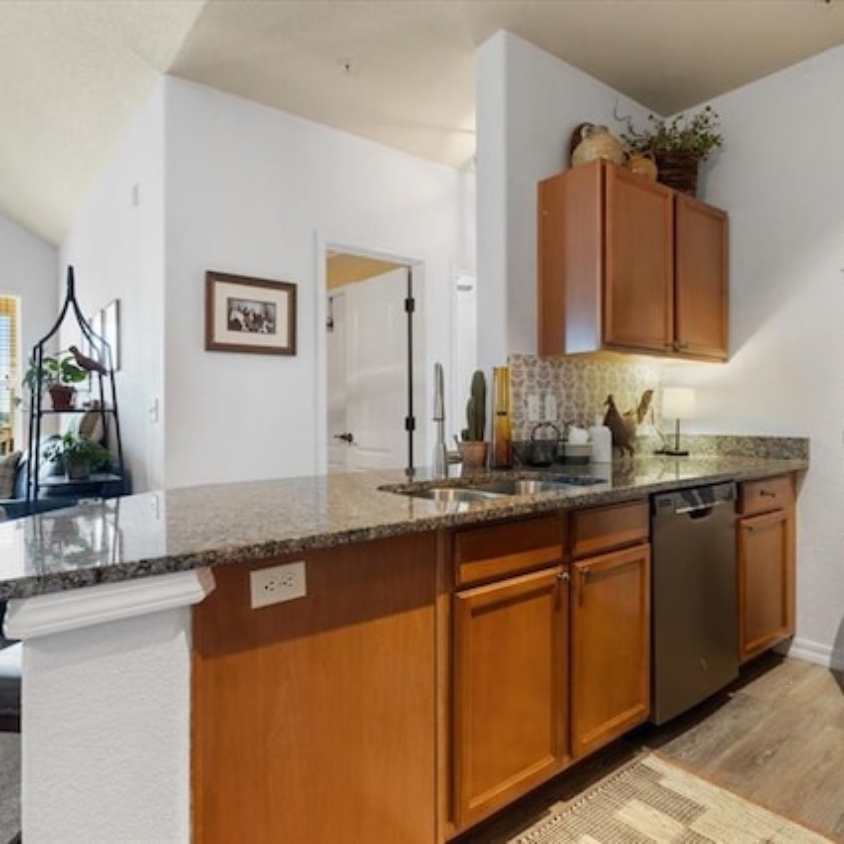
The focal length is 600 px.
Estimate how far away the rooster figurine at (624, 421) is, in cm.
304.3
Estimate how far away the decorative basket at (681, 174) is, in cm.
298.8
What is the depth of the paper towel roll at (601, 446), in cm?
281.1
